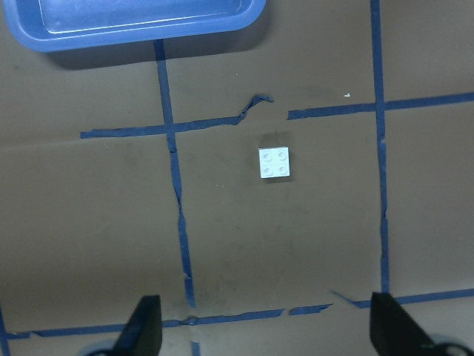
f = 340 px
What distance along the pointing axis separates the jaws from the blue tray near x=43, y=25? 23 cm
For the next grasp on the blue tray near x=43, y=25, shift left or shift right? left
